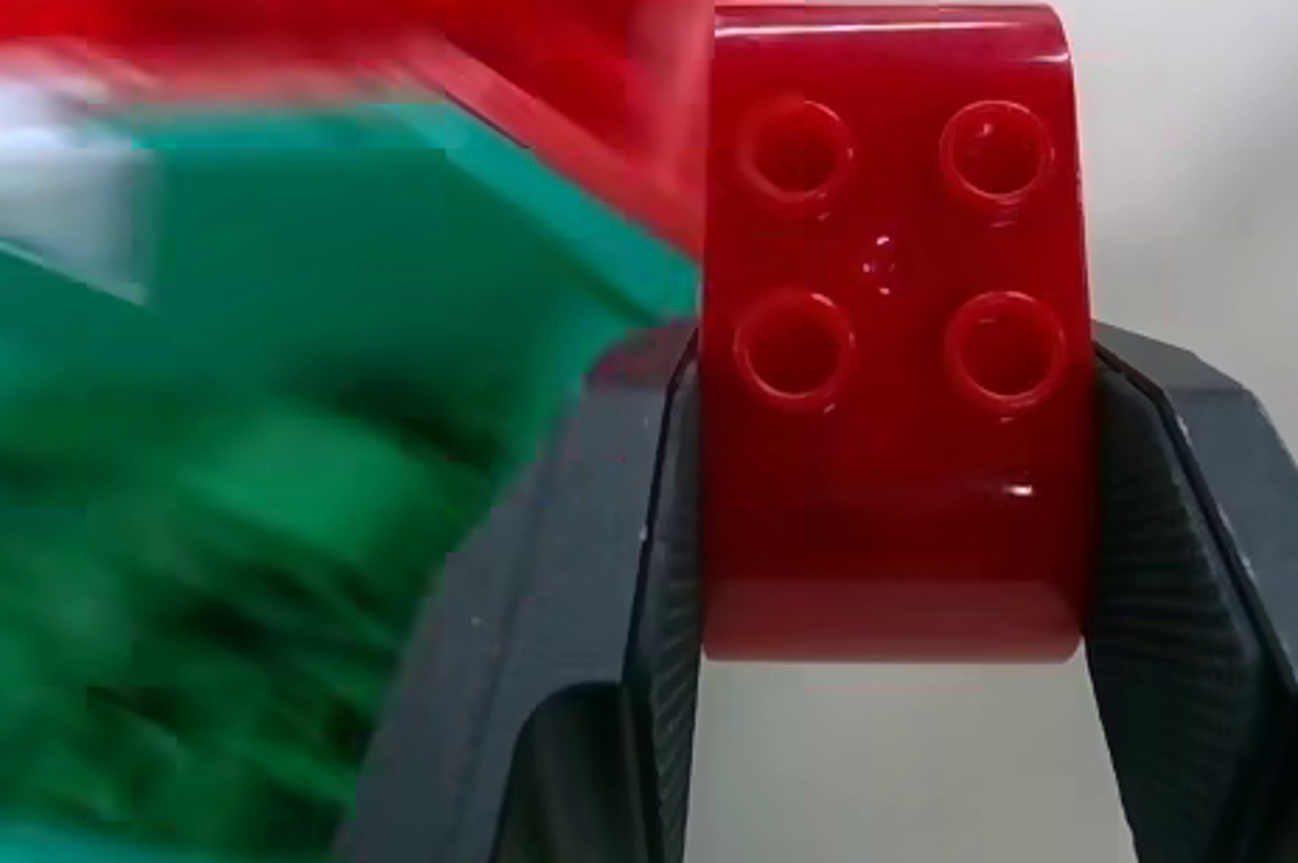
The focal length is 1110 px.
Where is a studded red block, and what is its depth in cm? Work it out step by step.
Position in the image: (895, 332)
Edges: (897, 7), (897, 659)
Apparent size = 659 - 7 = 652 px
Real size ~ 5.2 cm
Distance from the camera = focal length * real size / apparent size = 1110 * 5.2 / 652 = 8.9 cm
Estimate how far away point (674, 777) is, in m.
0.065
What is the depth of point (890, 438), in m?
0.082
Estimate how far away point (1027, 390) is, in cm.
8.2
